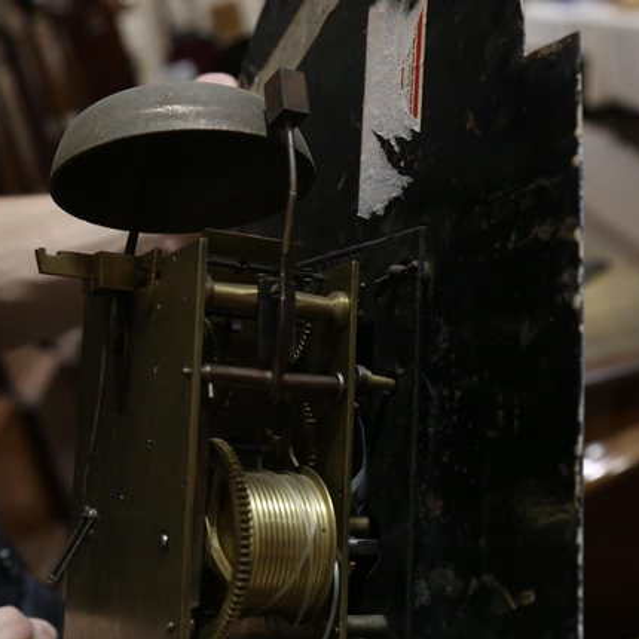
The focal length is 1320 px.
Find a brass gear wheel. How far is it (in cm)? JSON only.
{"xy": [238, 550], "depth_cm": 49.3}
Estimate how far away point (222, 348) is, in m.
0.557
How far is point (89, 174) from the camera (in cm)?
56.9
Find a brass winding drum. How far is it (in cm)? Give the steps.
Location: (266, 543)
Edges: (265, 470), (268, 612)
Size in the image = √((268 − 265)² + (612 − 470)²) = 142 px
True size ≈ 5.5 cm
Depth = focal length × true size ÷ size in the image = 1320 × 5.5 ÷ 142 = 51.1 cm
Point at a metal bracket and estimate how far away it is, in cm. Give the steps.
Location: (107, 272)
Edges: (37, 260), (156, 280)
Size in the image = √((156 − 37)² + (280 − 260)²) = 121 px
True size ≈ 5.0 cm
Depth = focal length × true size ÷ size in the image = 1320 × 5.0 ÷ 121 = 54.5 cm
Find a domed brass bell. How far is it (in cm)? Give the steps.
Location: (176, 159)
Edges: (54, 165), (309, 156)
Size in the image = √((309 − 54)² + (165 − 156)²) = 255 px
True size ≈ 11.0 cm
Depth = focal length × true size ÷ size in the image = 1320 × 11.0 ÷ 255 = 56.9 cm
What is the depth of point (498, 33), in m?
0.528
